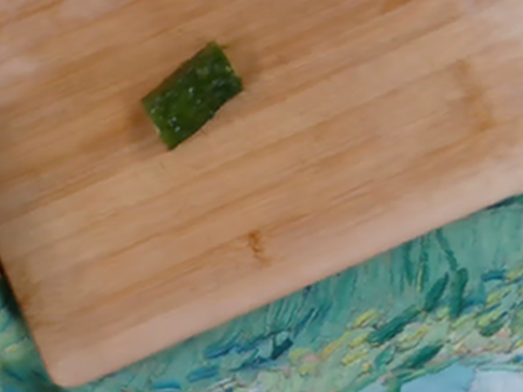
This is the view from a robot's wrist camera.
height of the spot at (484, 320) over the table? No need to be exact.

0 cm

